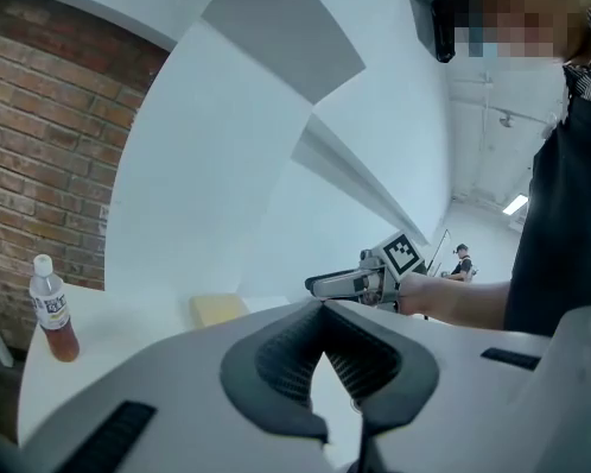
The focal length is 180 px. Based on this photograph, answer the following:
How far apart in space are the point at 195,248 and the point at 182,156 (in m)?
0.247

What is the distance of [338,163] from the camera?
2.501 feet

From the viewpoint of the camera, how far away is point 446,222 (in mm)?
2730

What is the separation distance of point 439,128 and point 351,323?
1.921m

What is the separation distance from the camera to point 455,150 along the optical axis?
1.693 meters

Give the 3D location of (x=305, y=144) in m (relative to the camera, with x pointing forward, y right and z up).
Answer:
(0.630, 0.033, 0.353)

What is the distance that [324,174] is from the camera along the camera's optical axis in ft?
2.474

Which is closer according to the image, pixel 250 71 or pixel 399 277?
pixel 399 277

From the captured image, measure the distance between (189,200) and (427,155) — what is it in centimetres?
164.9

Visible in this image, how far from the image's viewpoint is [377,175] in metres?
0.811

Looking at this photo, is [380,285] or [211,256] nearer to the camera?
[380,285]

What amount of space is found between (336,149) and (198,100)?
539 millimetres

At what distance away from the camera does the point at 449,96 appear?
104.6 centimetres

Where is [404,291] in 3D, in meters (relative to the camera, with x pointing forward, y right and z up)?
(0.254, 0.172, -0.094)

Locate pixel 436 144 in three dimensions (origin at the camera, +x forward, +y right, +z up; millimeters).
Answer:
(1187, 1262, 818)

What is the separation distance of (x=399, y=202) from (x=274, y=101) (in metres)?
1.074

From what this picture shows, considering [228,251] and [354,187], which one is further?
[354,187]

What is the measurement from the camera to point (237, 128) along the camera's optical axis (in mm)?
388

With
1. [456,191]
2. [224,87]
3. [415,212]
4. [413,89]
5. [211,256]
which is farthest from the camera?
[456,191]

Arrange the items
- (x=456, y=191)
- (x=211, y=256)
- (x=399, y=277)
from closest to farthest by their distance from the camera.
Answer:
(x=399, y=277)
(x=211, y=256)
(x=456, y=191)

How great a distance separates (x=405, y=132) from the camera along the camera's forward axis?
2.673 ft

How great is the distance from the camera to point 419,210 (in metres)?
1.462

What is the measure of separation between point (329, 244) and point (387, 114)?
75.1 cm
